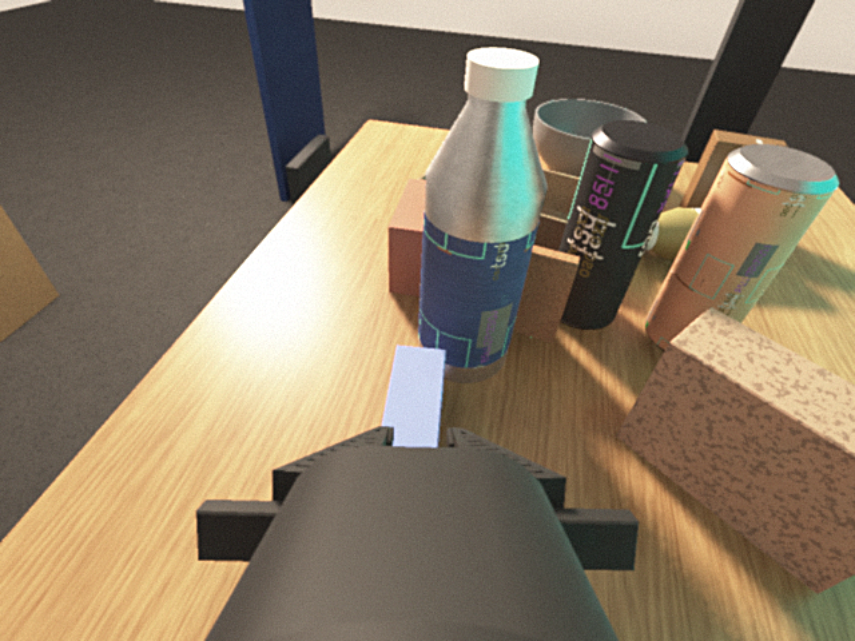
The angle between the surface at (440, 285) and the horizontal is 90 deg.
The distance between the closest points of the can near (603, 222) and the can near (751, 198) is 2 centimetres.
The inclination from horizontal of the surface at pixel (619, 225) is 90 deg.
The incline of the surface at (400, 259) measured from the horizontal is 90 deg.
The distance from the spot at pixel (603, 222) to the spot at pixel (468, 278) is 10 centimetres.
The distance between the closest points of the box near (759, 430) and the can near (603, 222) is 6 centimetres.
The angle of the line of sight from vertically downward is 47 deg.
